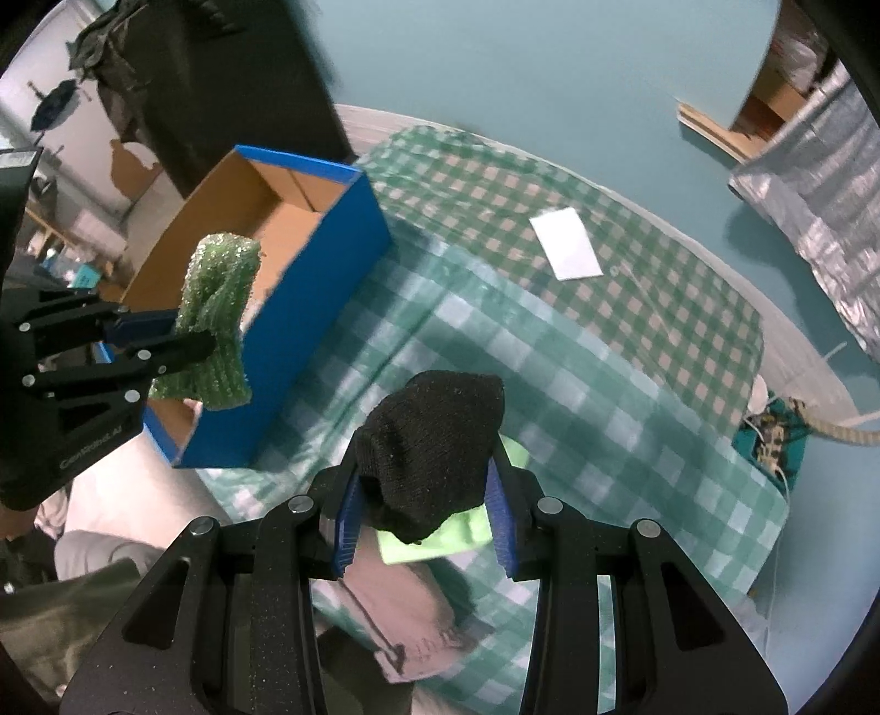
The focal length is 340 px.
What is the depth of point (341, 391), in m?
0.327
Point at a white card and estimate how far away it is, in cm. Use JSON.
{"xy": [570, 242], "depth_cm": 68.6}
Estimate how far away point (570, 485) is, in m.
0.273
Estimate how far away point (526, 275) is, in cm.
68.7
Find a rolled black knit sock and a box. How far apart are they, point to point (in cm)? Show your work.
Rolled black knit sock: pixel (435, 440), depth ~ 10.4 cm
Box: pixel (308, 308), depth ~ 29.6 cm
Gap in the image plane ~ 13.1 cm
Depth gap = 29.6 - 10.4 = 19.2 cm
Total distance = sqrt(gap in the image plane**2 + depth gap**2) = sqrt(13.1**2 + 19.2**2) = 23.2 cm
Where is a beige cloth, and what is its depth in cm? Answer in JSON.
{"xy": [407, 616], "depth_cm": 21.3}
